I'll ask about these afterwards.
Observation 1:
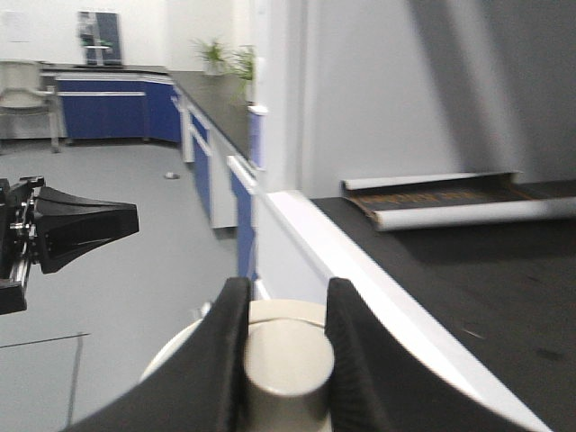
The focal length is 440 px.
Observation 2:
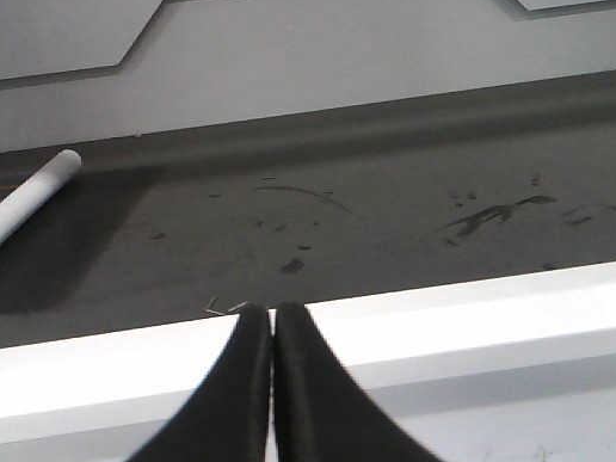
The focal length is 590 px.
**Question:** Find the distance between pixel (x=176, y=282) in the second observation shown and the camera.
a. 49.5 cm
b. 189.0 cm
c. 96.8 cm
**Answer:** a.

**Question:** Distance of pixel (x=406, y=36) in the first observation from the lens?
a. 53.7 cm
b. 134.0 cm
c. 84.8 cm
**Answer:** c.

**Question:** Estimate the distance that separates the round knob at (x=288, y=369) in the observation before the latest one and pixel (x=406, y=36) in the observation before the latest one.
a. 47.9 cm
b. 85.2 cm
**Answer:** b.

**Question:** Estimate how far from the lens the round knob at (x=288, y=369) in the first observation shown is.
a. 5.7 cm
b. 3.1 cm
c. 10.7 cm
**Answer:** c.

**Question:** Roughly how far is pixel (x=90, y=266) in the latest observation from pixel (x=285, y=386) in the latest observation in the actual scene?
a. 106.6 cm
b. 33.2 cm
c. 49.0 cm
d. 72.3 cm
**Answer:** c.

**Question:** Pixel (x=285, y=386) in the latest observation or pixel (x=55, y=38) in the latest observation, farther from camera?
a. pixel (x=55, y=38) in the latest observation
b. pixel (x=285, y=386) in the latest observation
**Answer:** a.

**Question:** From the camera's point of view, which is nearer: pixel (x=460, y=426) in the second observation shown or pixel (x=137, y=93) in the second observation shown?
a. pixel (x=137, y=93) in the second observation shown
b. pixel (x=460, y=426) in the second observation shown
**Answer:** b.

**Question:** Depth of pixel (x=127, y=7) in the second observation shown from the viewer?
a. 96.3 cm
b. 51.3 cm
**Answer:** a.

